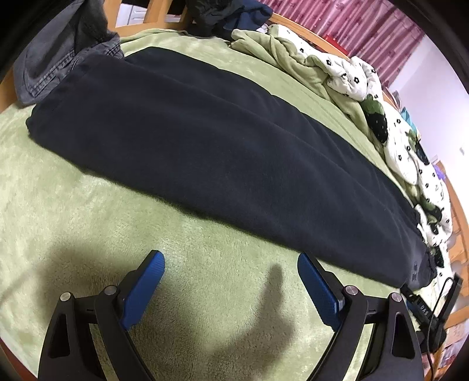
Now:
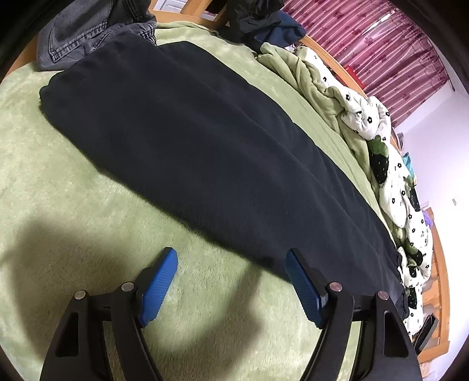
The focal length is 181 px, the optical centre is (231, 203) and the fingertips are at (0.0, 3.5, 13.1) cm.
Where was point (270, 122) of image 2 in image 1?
[248, 101]
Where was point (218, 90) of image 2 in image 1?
[191, 83]
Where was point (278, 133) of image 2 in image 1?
[258, 109]
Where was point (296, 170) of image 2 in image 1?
[280, 138]
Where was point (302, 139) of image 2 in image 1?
[285, 109]
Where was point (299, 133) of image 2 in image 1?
[281, 104]
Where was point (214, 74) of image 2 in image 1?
[186, 69]
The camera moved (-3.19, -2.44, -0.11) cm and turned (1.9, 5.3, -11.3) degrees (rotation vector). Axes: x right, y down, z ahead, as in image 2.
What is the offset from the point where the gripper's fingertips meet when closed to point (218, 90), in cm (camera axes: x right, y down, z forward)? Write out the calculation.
Match in image 1: (191, 83)
Lens distortion: too large to triangulate
Estimated depth ≈ 21.3 cm
Right of the camera ≈ -1.7 cm
Down from the camera ≈ -15.6 cm
From the fingertips = (right, down, depth) - fingertips = (-1.7, -15.6, 21.3) - (0.0, 3.5, 13.1) = (-1.7, -19.1, 8.2) cm
Between the fingers? no
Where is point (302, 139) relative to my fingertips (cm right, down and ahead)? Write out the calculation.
Match in image 1: (285, 109)
Lens distortion: noticeable, but triangulation still works here
With the camera's turn undone = (285, 109) rotated by (-1.9, -5.3, 11.3) degrees = (283, 129)
Parallax in x = 283 - 302 = -19 px
Pixels from centre = 283 - 231 = 52 px
Depth = (focal length * move right - pixels from centre * move ahead) / parallax = (181 * (-3.19) - 52 * (-0.11)) / (-19) = (-577.39 - (-5.72)) / (-19) = -571.67 / (-19) = 30.1 cm
Right of the camera ≈ 13.2 cm
Down from the camera ≈ -12.0 cm
From the fingertips = (right, down, depth) - fingertips = (13.2, -12.0, 30.1) - (0.0, 3.5, 13.1) = (13.2, -15.5, 17.0) cm
Between the fingers? no
